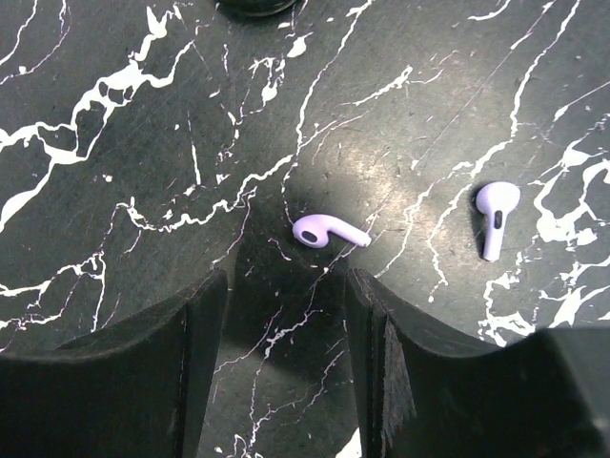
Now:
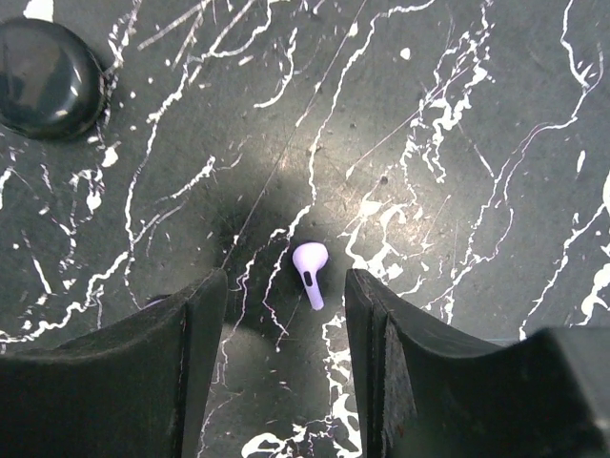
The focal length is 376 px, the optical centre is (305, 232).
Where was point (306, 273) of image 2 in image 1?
[498, 212]
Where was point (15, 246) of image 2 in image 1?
[176, 127]
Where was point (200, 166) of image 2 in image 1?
[394, 75]
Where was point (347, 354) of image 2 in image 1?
[507, 321]
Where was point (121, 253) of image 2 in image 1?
[285, 155]
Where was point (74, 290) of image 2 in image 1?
[225, 186]
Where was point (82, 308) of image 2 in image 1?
[228, 208]
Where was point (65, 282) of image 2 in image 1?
[218, 176]
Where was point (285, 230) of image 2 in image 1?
[471, 165]
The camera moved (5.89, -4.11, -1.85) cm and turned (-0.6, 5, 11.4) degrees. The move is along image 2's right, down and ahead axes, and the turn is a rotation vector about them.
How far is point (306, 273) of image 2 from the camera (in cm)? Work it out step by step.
Same point in image 1: (498, 212)
Lens distortion: small
Corrected for the turn = (498, 212) rotated by (0.6, -5, -11.4) degrees = (451, 176)
Parallax in x = 451 - 306 = 145 px
Pixels from centre = 451 - 305 = 146 px
Depth = (focal length · move right - pixels from centre · move ahead) / parallax = (376 · 5.89 - 146 · (-1.85)) / 145 = (2214.64 - (-270.1)) / 145 = 2484.74 / 145 = 17.1 cm
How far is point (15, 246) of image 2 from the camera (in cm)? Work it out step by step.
Same point in image 1: (176, 127)
Lens distortion: small
Corrected for the turn = (176, 127) rotated by (0.6, -5, -11.4) degrees = (118, 151)
Parallax in x = 118 - 15 = 103 px
Pixels from centre = 118 - 305 = -187 px
Depth = (focal length · move right - pixels from centre · move ahead) / parallax = (376 · 5.89 - (-187) · (-1.85)) / 103 = (2214.64 - 345.95) / 103 = 1868.69 / 103 = 18.1 cm
